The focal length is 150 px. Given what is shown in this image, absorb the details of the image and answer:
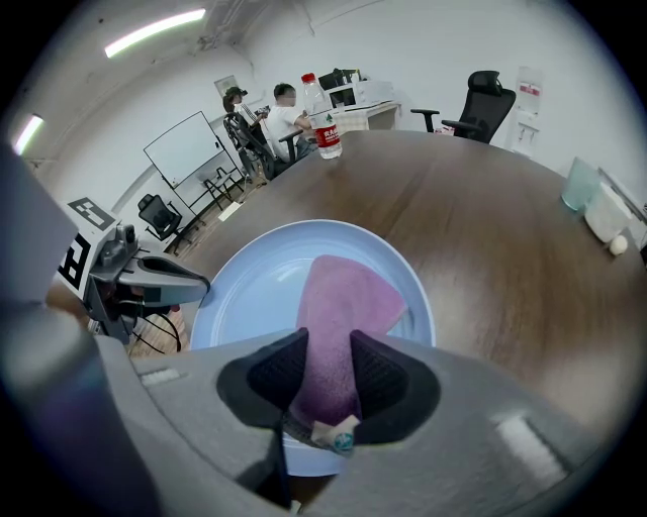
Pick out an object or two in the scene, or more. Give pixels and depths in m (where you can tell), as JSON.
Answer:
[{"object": "purple cloth", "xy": [344, 298], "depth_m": 0.111}, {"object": "pale blue plate", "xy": [249, 287], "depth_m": 0.193}, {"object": "water bottle", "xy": [325, 119]}]

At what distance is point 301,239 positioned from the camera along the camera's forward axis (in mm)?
201

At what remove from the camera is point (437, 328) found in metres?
0.11

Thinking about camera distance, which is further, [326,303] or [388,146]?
[388,146]

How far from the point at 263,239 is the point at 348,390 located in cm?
19.3

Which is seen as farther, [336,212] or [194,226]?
[194,226]

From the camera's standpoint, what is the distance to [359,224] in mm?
213

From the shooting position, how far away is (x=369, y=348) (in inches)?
2.98

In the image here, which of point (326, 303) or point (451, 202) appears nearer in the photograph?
point (326, 303)

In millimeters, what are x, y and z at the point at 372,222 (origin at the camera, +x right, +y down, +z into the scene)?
(66, -45, 208)

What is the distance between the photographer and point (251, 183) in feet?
9.64

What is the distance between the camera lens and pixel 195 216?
248.2cm

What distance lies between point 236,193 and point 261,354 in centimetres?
363.9

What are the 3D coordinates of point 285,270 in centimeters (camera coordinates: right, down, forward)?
(-5.3, 2.1, 19.4)

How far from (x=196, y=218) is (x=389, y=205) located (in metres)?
3.64

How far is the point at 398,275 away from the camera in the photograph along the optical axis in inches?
5.06

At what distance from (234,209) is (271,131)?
97.1 centimetres

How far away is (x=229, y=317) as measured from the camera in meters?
0.17
